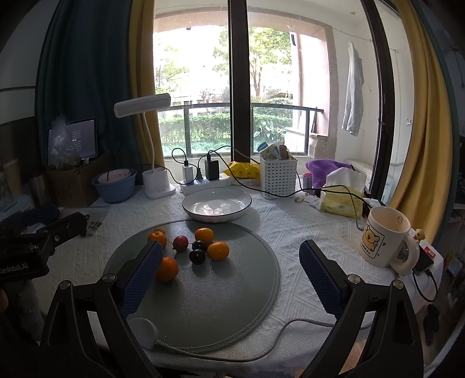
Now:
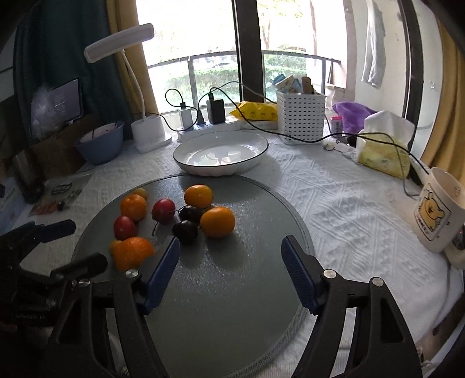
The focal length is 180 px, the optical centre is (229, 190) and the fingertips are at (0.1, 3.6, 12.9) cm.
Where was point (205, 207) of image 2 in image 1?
[208, 242]
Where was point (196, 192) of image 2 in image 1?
[203, 232]
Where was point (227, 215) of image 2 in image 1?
[224, 246]
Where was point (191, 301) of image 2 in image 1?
[202, 297]
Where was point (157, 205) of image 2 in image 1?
[176, 240]
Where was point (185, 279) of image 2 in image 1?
[197, 284]
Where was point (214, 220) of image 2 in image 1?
[216, 249]
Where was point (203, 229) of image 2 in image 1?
[208, 255]
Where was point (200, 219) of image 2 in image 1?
[207, 249]
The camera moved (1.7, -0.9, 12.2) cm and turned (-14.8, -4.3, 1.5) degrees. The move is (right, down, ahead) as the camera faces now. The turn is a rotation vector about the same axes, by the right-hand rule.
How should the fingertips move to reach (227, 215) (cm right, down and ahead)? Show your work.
Same point in image 1: (224, 246)
Lens distortion: too large to triangulate
Depth: about 18.2 cm
Right of the camera = (x - centre x) * depth / focal length = (227 - 229) * 18.2 / 180 = -0.2 cm
Down from the camera = (y - centre y) * depth / focal length = (215 - 190) * 18.2 / 180 = 2.5 cm
Offset = (right, down, depth) - fingertips = (-0.2, 2.5, 18.2) - (0.1, 3.6, 12.9) = (-0.3, -1.1, 5.3) cm
Is that point where the fingertips would close? no
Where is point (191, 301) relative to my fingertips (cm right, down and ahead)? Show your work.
Same point in image 1: (202, 297)
Lens distortion: significant, but it mostly cancels in the depth
Corrected for the turn = (202, 297) rotated by (14.8, 4.3, -1.5) degrees = (220, 241)
Shift in y = 241 - 301 = -60 px
Pixels from centre = 241 - 190 = 51 px
Depth = (focal length * move down - pixels from centre * move ahead) / shift = (180 * (-0.9) - 51 * 12.2) / (-60) = (-162 - 622.2) / (-60) = -784.2 / (-60) = 13.1 cm
Right of the camera: about -3.3 cm
Down from the camera: about 9.6 cm
Offset = (right, down, depth) - fingertips = (-3.3, 9.6, 13.1) - (0.1, 3.6, 12.9) = (-3.4, 6.0, 0.2) cm
Is that point where the fingertips would close? no
